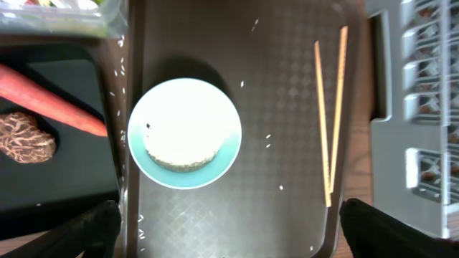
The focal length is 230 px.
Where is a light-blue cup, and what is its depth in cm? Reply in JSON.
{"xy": [188, 180], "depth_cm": 27.1}
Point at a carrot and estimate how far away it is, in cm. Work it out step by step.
Location: (19, 89)
Opposite edges: (45, 115), (56, 95)
Span in pixels = sqrt((56 - 45)^2 + (115 - 95)^2) = 23 px
Actual span ≈ 2.4 cm
Distance from the camera = focal length * actual span / span in pixels = 230 * 2.4 / 23 = 24.0 cm
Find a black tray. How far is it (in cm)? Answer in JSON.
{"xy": [226, 43], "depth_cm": 29.6}
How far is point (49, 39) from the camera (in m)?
0.25
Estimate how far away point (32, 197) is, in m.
0.27
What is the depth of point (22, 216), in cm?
26.5
